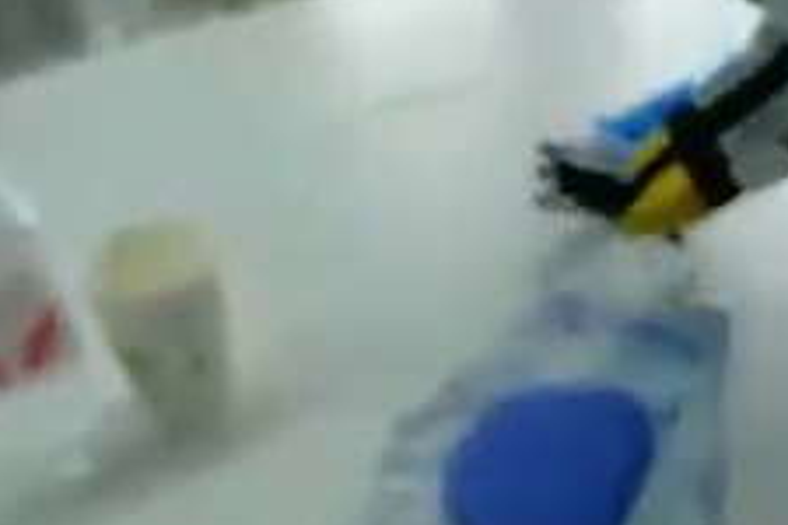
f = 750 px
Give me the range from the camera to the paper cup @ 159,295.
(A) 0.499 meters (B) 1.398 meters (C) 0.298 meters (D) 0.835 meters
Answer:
C
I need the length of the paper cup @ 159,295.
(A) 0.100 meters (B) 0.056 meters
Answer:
A
